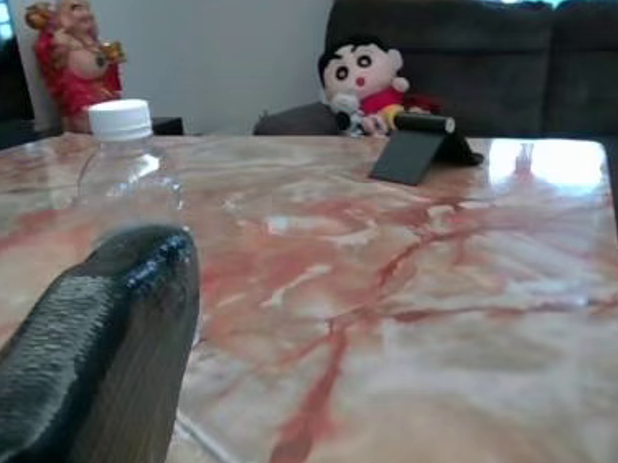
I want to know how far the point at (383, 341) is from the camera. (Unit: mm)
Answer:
363mm.
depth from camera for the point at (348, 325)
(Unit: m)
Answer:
0.385m.
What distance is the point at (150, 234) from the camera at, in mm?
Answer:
91mm.
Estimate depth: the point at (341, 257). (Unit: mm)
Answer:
489mm.
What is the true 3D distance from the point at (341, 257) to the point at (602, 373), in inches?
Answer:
8.4in.
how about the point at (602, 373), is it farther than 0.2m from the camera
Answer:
Yes.
